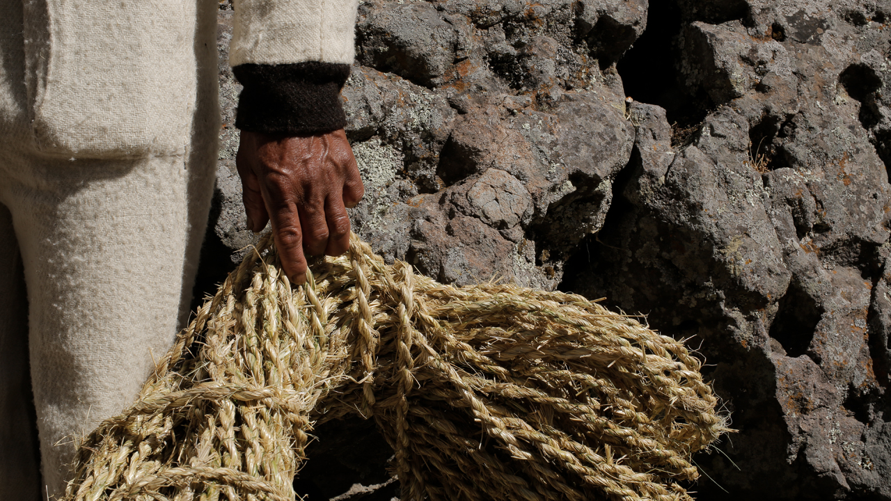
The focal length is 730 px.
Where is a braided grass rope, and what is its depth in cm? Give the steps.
Location: (416, 387)
Endpoints: (104, 422), (710, 392)
Apparent span = sqrt((710 - 104)^2 + (422 - 392)^2) = 607 px
Actual span ≈ 69.2 cm
Depth = focal length * actual span / apparent span = 730 * 69.2 / 607 = 83.2 cm
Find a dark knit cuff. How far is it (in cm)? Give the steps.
Location: (290, 97)
Endpoints: (238, 100), (340, 95)
Apparent span = sqrt((340 - 238)^2 + (100 - 95)^2) = 102 px
Actual span ≈ 10.7 cm
Depth = focal length * actual span / apparent span = 730 * 10.7 / 102 = 76.6 cm
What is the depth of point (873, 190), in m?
1.274
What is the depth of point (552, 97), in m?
1.184
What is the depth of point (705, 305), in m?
1.142
